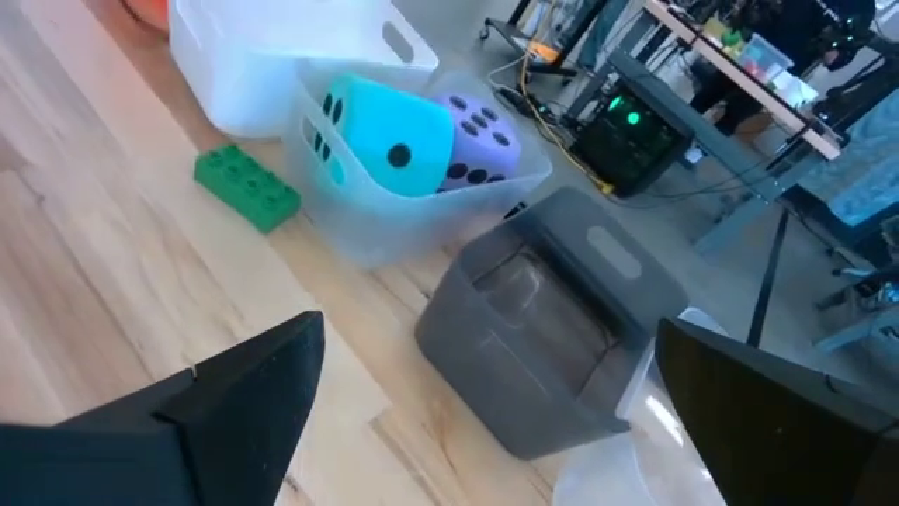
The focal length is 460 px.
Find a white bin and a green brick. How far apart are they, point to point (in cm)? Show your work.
White bin: pixel (242, 41), depth ≈ 29.2 cm
Green brick: pixel (229, 173), depth ≈ 29.8 cm
Offset across the image ≈ 8.5 cm
Depth offset = 29.8 − 29.2 = 0.6 cm
Distance = √(offset across the image² + depth offset²) = √(8.5² + 0.6²) = 8.5 cm
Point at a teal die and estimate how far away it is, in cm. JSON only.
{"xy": [395, 127], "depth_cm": 29.7}
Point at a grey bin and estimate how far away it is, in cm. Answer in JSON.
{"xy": [554, 297], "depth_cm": 41.5}
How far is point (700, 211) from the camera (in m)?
3.25
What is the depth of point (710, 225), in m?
3.16
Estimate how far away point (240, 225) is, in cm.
30.4
